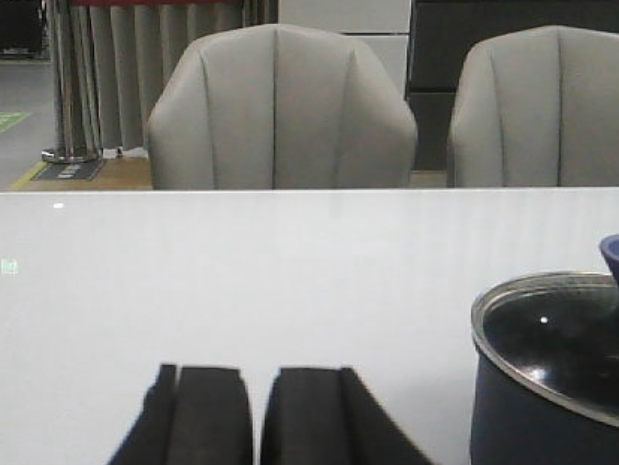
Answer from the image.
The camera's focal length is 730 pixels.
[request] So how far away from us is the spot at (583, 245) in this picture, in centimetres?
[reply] 77 centimetres
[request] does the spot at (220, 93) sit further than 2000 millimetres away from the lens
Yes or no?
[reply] No
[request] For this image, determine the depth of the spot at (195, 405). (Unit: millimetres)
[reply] 100 millimetres
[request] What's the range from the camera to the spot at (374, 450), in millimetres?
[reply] 89 millimetres
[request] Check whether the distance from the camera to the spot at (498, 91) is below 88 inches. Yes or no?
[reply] Yes
